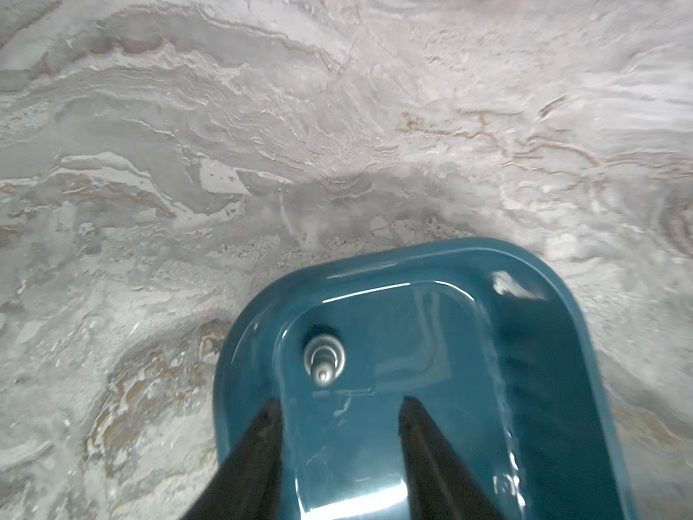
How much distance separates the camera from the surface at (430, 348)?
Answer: 7.7 in.
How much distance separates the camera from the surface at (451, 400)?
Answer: 7.7 in.
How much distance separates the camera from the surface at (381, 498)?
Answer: 7.5 in.
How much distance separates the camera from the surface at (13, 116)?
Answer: 7.7 in.
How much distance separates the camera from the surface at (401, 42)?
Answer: 8.4 in.
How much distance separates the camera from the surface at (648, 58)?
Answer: 8.7 in.
